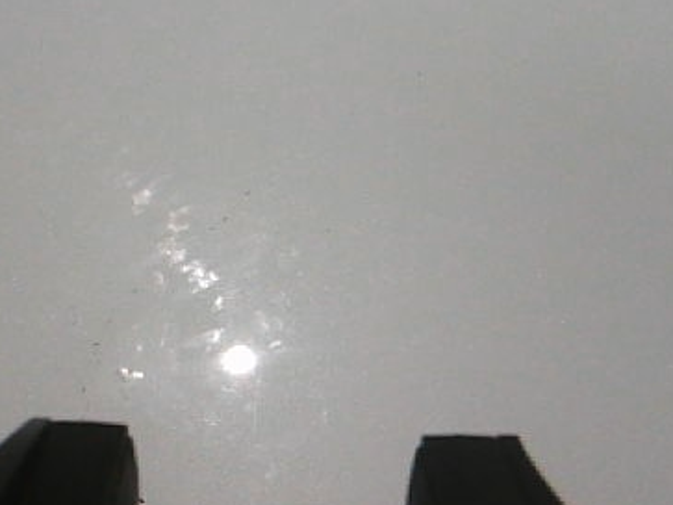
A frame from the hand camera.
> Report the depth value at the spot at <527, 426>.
34.9 cm
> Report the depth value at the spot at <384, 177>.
42.3 cm
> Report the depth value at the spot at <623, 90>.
46.0 cm
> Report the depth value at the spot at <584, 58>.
47.3 cm
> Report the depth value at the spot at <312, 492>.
33.0 cm
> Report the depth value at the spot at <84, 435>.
10.9 cm
